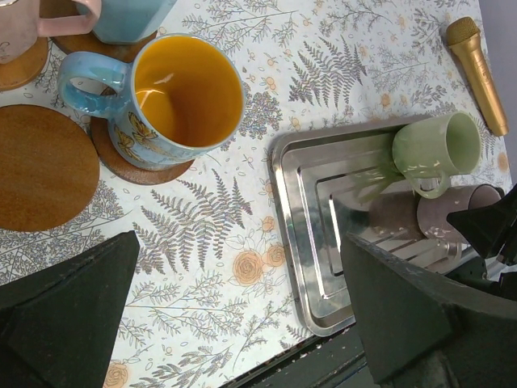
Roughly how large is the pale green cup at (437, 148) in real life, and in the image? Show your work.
Real size ≈ 11.9 cm
Edge pixels: (403, 175), (473, 122)
Apparent size = √((473 - 403)² + (175 - 122)²) = 88 px
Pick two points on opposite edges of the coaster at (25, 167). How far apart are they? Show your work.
Real size ≈ 10.7 cm
Edge pixels: (25, 105), (25, 230)
Apparent size = 230 - 105 = 125 px
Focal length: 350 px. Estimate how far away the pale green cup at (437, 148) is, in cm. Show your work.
Depth = focal length × real size / apparent size = 350 × 11.9 / 88 = 47.3 cm
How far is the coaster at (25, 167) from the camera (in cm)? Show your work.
Depth = focal length × real size / apparent size = 350 × 10.7 / 125 = 30.0 cm
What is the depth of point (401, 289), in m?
0.09
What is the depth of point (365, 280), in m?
0.12
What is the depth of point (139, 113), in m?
0.23
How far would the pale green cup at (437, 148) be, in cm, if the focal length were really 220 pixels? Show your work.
Depth = focal length × real size / apparent size = 220 × 11.9 / 88 = 29.8 cm
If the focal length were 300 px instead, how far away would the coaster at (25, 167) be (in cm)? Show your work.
Depth = focal length × real size / apparent size = 300 × 10.7 / 125 = 25.7 cm
